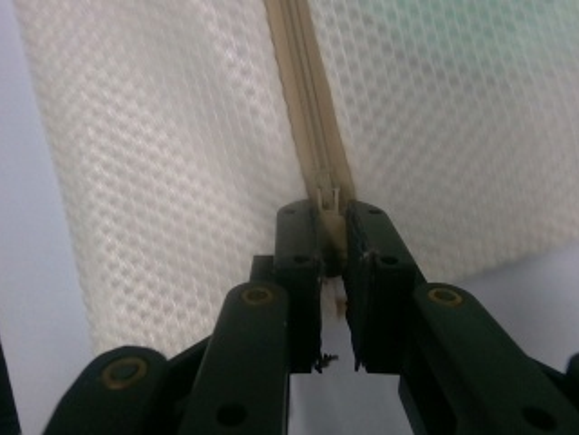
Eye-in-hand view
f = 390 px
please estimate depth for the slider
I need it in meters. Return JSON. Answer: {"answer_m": 0.103}
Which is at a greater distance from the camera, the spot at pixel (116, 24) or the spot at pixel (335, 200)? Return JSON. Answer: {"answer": "spot at pixel (116, 24)"}
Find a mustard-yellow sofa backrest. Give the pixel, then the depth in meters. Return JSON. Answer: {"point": null, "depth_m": null}
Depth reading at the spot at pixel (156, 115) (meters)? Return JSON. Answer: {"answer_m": 0.124}
